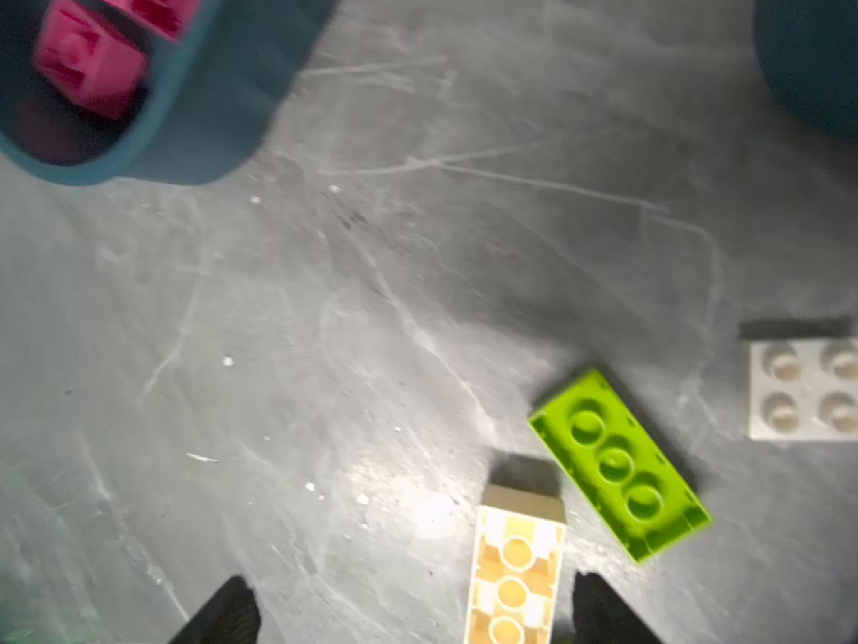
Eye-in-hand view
Prompt: If the aim is to nudge the white lego at 804,377 so it ends up further from the green brick at 604,448, should the gripper contact the white lego at 804,377 on its left or right side from the camera's perspective?
Response: Left

Prompt: To slip past the white lego at 804,377 without contact, should the gripper travel along the left or right part of the frame?
Response: Left

